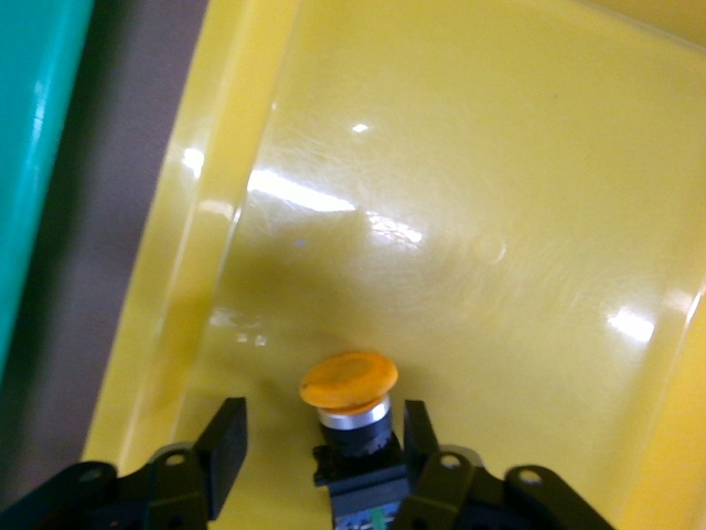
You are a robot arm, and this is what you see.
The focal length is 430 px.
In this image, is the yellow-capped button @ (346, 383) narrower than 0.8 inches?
No

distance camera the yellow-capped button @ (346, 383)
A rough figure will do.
6 inches

